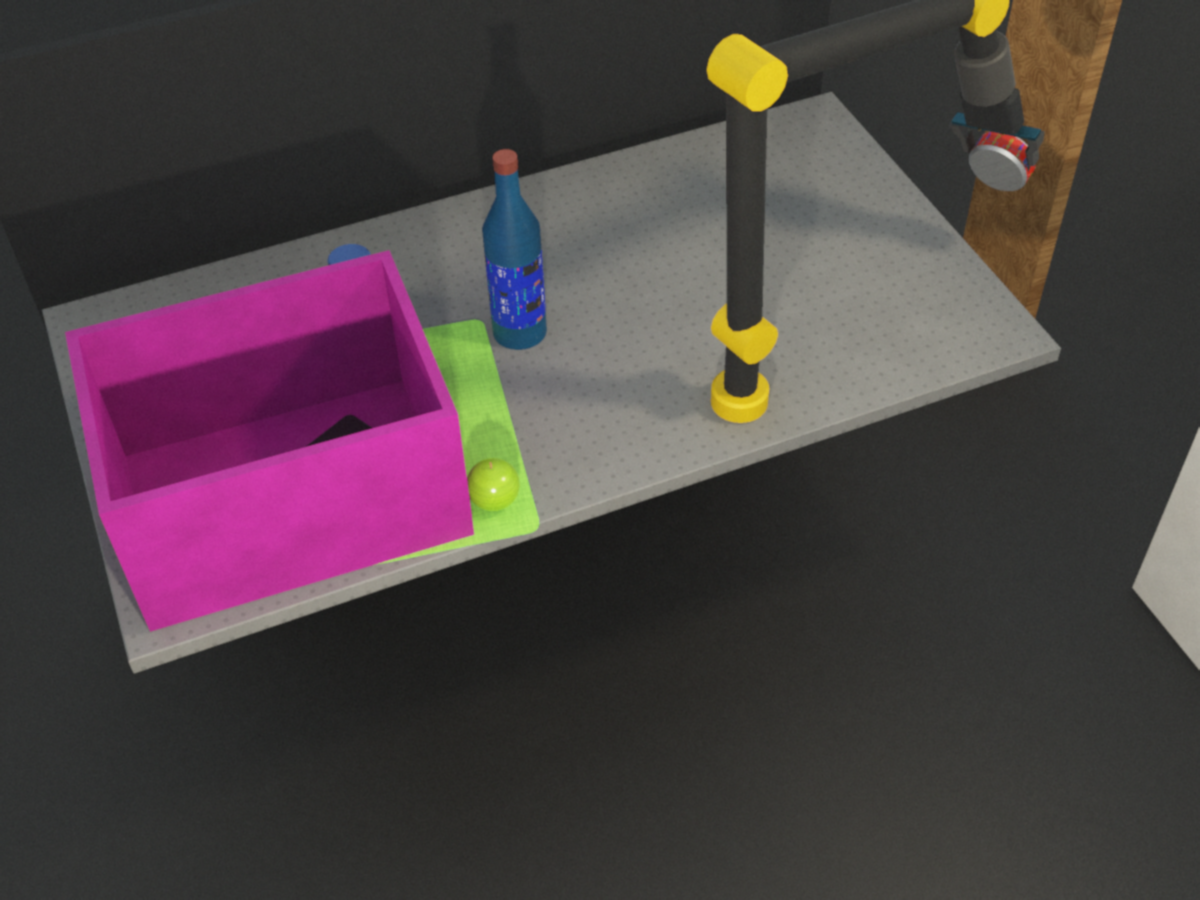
What depth does the camera see the can near x=1000, y=161 at? Reply in plain English. -> Looks like 6.6 ft.
Using depth, how far is the can near x=1000, y=161 from the bottle near x=513, y=261? Reply in plain English. -> It's about 2.2 ft.
please estimate depth for the point at x=156, y=393
Reply in plain English. -> Depth: 6.2 ft.
Next, the distance between the point at x=304, y=538 and the point at x=156, y=393. Reply in plain English. -> Just about 1.0 ft.
How much distance separates the camera from the bottle near x=513, y=261? Reply in plain English. -> Roughly 6.3 ft.
Range to the point at x=254, y=473? Reply in plain English. -> About 5.3 ft.
